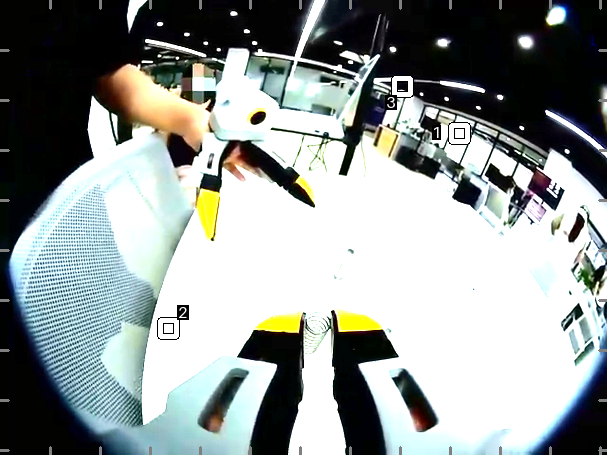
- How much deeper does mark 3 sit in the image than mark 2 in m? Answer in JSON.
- {"value_m": 4.476}
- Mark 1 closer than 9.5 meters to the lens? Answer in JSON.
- {"value": true}
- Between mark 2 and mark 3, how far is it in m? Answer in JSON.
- {"value_m": 6.880}
